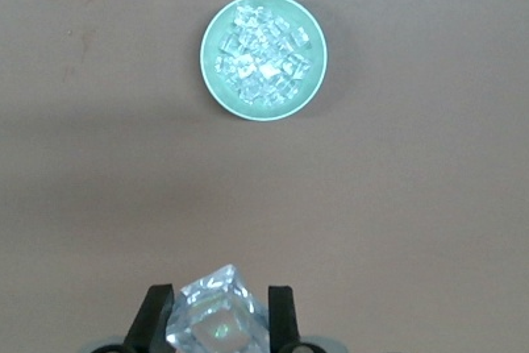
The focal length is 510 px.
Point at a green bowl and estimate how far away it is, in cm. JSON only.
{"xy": [283, 7], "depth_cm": 54.9}
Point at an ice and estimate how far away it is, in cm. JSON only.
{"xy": [216, 328], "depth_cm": 17.9}
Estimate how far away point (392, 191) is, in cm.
62.4
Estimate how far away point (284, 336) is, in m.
0.126
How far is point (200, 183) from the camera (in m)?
0.621
